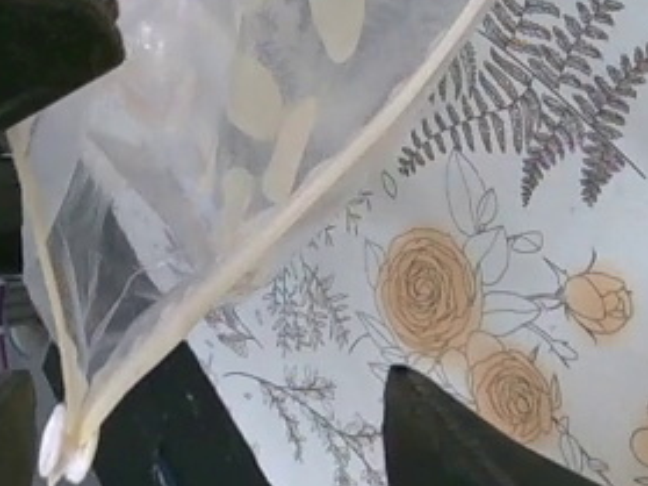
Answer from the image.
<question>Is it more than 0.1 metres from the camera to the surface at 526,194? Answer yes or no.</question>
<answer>Yes</answer>
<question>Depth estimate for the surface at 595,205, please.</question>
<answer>0.241 metres from the camera.</answer>
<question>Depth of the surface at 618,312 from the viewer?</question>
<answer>The depth is 0.239 metres.</answer>
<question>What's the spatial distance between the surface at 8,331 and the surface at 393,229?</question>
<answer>0.315 metres</answer>
